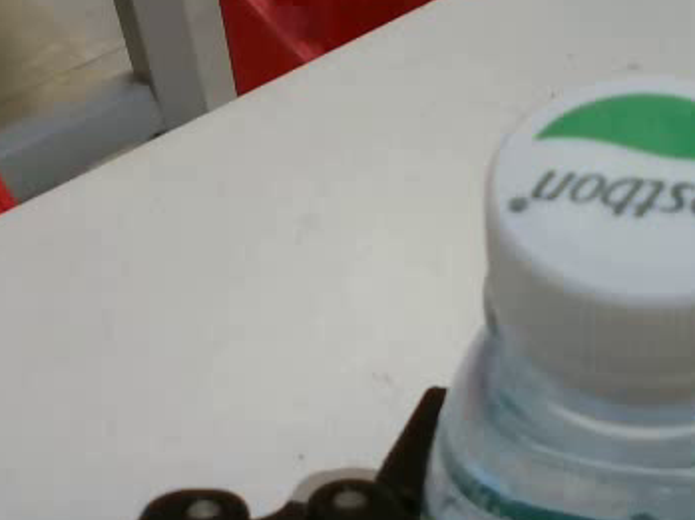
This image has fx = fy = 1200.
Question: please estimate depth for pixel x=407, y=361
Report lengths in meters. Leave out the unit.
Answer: 0.349

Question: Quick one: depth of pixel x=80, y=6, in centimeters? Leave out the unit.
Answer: 143.1

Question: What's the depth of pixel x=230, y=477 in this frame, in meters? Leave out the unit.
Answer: 0.329

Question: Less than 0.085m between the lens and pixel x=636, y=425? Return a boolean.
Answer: False

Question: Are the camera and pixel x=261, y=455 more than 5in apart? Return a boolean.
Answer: True

